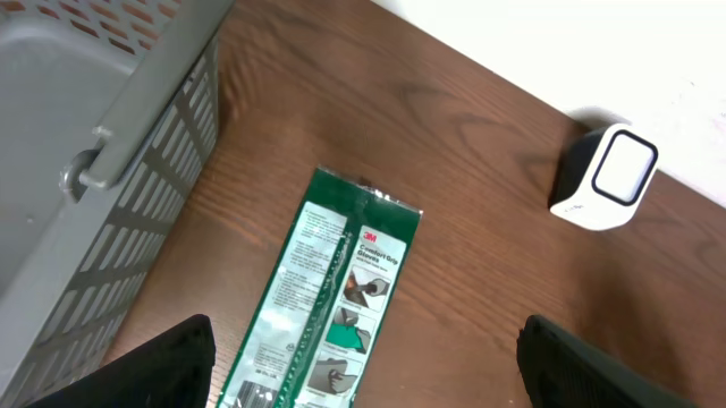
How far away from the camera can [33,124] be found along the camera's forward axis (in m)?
0.350

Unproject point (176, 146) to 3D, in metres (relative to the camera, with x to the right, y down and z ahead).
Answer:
(-0.124, -0.038, 0.241)

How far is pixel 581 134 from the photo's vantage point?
0.552 meters

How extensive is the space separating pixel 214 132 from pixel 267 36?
181 millimetres

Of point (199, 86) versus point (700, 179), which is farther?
point (700, 179)

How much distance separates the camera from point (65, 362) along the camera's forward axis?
221 mm

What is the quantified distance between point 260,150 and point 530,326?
15.23 inches

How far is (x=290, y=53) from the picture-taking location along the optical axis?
1.499 feet

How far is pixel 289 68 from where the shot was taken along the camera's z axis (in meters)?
0.453

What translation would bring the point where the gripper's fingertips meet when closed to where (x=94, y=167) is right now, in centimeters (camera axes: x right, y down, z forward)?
(-9.7, -4.7, 3.7)

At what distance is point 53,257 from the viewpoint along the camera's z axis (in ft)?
0.435

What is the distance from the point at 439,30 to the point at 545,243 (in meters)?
0.326

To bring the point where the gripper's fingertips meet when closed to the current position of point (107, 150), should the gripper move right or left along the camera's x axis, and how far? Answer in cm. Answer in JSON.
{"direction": "left", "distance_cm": 9.4}

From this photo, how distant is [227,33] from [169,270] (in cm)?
28.3

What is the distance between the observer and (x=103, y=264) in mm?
208

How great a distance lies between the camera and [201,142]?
0.307 m

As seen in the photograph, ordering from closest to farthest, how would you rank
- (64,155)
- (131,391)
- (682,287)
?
(131,391) → (64,155) → (682,287)

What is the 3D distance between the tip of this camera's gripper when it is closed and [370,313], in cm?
33.4

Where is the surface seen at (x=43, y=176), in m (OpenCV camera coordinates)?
(-0.306, -0.027, 0.347)

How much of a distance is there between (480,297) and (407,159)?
199 millimetres

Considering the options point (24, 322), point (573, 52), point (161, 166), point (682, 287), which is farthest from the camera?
point (682, 287)

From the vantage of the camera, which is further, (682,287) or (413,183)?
(682,287)

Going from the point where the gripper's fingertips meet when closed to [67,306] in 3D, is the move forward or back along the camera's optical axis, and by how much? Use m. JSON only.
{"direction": "forward", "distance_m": 0.088}

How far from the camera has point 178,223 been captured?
1.293 ft

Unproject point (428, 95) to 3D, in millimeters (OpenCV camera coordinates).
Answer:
(85, -146, 496)

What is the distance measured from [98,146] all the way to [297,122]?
319mm
